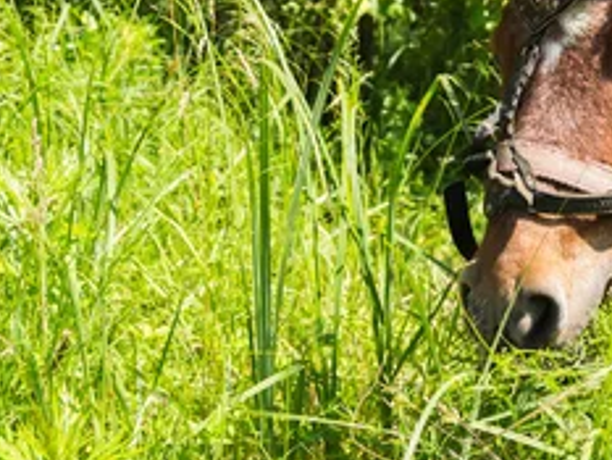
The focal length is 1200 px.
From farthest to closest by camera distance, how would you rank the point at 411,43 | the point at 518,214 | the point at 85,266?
the point at 411,43, the point at 85,266, the point at 518,214

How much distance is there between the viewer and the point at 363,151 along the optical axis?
4.16m

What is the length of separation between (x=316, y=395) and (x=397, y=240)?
38 centimetres

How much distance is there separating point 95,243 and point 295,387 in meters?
0.47

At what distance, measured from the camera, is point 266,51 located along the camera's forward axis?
7.16ft

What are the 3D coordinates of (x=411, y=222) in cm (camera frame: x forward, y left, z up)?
(348, -31, 2)

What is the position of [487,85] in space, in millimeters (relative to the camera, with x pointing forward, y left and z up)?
(5163, -791, 630)

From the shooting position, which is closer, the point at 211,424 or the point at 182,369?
the point at 211,424

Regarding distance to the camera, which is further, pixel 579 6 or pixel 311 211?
pixel 311 211

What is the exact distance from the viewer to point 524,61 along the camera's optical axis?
2097 mm

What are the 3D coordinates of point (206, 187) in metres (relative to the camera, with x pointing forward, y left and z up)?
(3.21, 0.26, 0.11)

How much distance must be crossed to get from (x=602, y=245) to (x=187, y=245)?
1.10m

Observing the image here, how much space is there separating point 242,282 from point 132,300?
0.84 ft

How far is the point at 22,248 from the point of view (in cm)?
239

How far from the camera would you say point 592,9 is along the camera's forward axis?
2.05 metres

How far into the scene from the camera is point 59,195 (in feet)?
7.65

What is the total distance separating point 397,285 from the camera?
2.76 metres

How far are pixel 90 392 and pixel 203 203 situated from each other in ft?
2.95

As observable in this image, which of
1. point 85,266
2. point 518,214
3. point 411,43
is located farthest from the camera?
point 411,43

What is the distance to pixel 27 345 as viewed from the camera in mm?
2124

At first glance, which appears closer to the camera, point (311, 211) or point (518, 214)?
point (518, 214)

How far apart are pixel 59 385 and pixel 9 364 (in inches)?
6.5

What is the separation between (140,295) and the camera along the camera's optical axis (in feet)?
9.26
